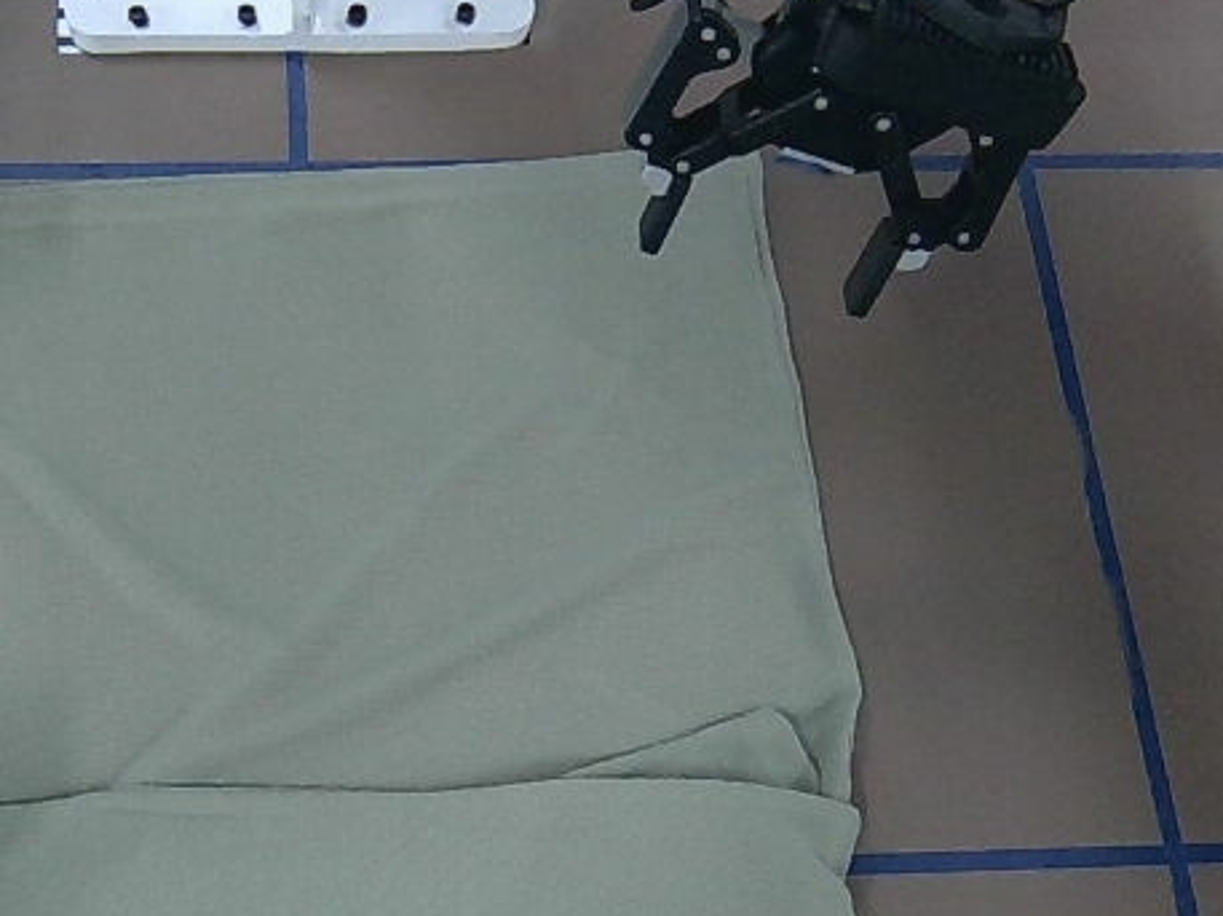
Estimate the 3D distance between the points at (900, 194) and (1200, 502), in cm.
32.2
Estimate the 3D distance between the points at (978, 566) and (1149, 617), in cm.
8.7
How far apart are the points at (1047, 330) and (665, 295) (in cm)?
20.4
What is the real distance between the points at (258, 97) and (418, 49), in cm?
9.3
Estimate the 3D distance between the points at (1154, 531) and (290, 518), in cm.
43.3
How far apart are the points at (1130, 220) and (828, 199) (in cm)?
16.7
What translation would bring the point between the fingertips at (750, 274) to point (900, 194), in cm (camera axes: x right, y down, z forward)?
4.9, -2.1, -5.2
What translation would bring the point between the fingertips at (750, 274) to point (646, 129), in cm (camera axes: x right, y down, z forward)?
-5.0, -4.4, -5.8
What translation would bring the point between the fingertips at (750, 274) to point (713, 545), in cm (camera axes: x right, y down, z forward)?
0.6, 10.4, 14.5
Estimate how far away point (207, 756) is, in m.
0.84
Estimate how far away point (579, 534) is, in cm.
90.9
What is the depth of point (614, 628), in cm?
88.7
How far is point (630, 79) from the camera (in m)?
1.03
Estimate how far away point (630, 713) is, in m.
0.88
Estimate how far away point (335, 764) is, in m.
0.85
